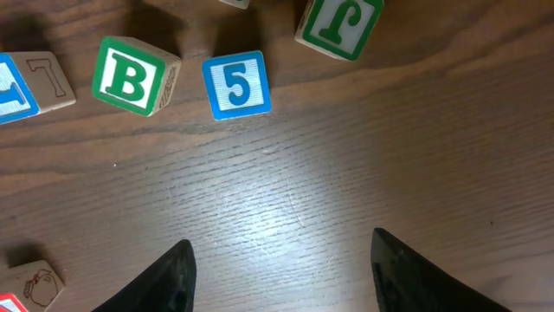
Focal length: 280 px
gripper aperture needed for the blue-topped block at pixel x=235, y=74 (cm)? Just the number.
3.0

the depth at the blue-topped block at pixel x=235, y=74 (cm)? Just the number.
13.5

